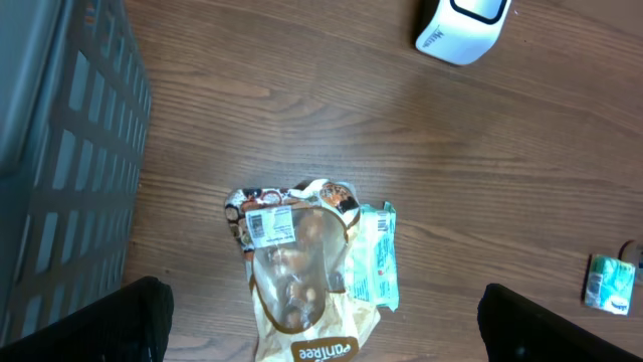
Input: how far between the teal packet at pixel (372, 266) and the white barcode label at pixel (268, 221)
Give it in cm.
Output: 13.0 cm
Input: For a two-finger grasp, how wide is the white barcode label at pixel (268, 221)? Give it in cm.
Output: 4.6 cm
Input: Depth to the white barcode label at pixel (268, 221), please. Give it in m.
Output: 0.342 m
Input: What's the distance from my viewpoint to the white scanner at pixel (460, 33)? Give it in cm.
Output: 38.7 cm
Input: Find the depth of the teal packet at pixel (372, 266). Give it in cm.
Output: 37.4 cm
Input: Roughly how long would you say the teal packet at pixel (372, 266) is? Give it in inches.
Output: 4.3 in
